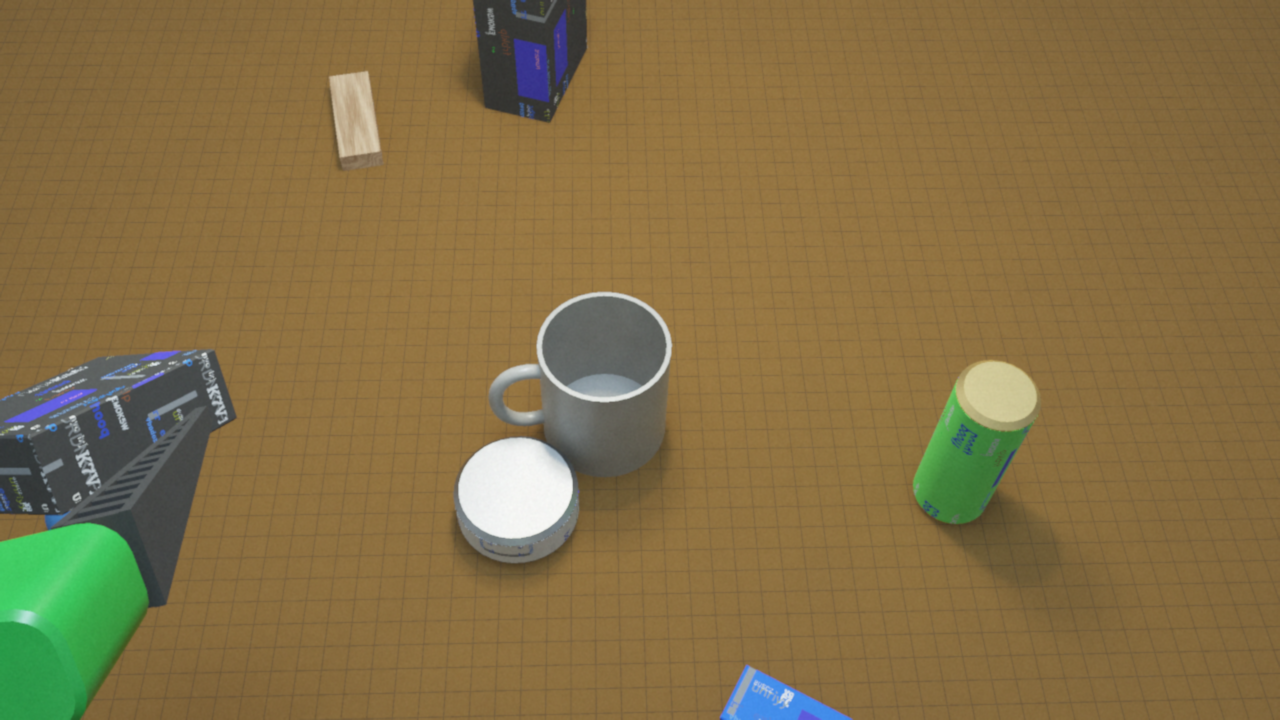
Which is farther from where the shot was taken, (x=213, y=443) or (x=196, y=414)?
(x=213, y=443)

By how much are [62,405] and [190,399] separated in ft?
0.143

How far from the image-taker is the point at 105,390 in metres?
0.416

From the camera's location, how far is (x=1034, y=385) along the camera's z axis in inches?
28.82

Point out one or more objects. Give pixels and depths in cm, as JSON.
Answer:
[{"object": "box", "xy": [98, 424], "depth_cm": 39.9}, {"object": "can", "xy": [516, 499], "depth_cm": 78.8}]

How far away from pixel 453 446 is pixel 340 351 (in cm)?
12.6

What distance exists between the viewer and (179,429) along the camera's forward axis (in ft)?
1.249

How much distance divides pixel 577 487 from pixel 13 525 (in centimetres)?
39.2

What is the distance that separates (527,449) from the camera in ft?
2.658

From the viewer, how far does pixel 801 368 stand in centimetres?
89.7

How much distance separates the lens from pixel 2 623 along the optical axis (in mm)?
240

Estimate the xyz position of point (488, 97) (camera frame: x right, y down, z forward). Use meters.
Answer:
(-0.135, -0.235, 1.040)

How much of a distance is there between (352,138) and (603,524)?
0.422 metres

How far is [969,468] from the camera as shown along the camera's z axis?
757 mm

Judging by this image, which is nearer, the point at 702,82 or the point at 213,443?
the point at 213,443

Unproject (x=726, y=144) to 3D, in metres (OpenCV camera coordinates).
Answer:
(0.077, -0.191, 1.034)

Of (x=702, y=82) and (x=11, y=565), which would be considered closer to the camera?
(x=11, y=565)

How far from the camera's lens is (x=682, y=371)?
89.3 centimetres
